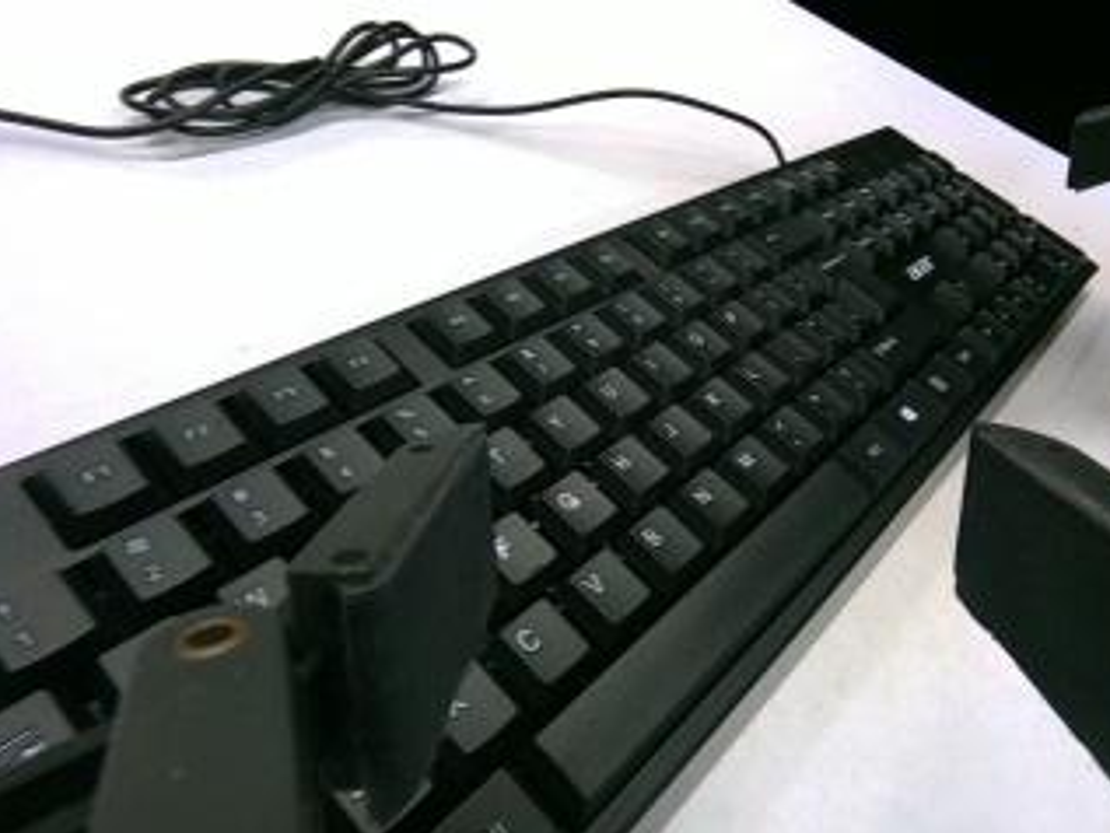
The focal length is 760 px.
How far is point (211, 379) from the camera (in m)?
0.192
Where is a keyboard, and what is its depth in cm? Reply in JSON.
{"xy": [726, 372], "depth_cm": 22.0}
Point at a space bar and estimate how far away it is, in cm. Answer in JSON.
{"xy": [593, 743], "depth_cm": 14.0}
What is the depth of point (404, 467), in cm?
8.6
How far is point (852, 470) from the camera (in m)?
0.210
